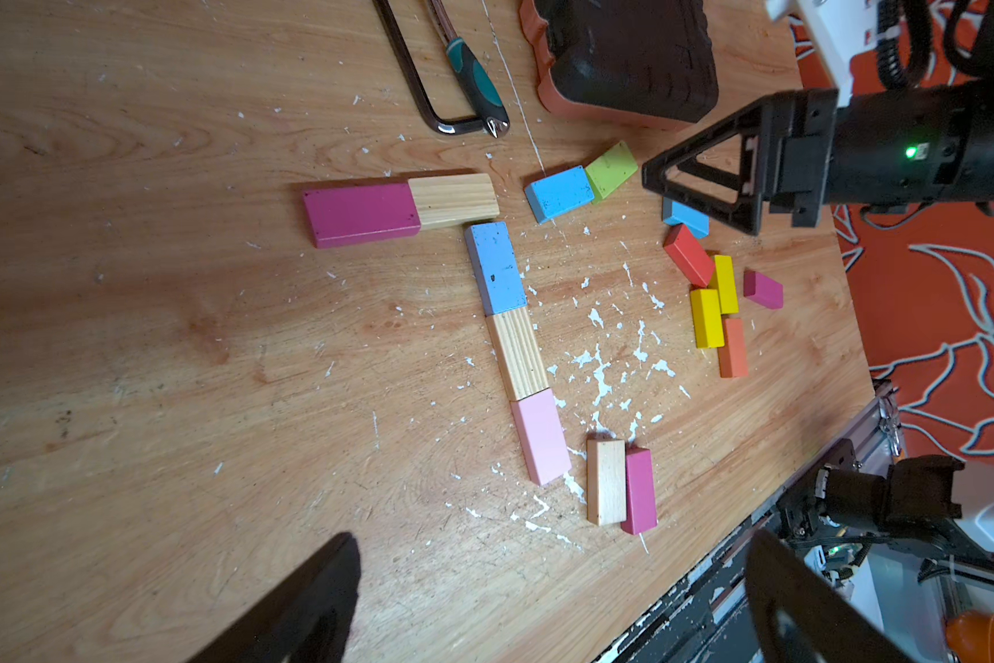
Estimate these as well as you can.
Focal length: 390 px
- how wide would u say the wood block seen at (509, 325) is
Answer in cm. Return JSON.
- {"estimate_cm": 3}
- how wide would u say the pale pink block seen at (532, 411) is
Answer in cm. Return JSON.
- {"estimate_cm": 3}
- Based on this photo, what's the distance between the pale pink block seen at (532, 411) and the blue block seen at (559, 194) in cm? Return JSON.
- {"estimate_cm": 16}
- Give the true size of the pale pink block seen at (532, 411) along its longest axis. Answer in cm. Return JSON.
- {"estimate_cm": 6}
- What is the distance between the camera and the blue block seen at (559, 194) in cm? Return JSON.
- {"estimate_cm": 31}
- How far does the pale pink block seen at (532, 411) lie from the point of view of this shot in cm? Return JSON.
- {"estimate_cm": 28}
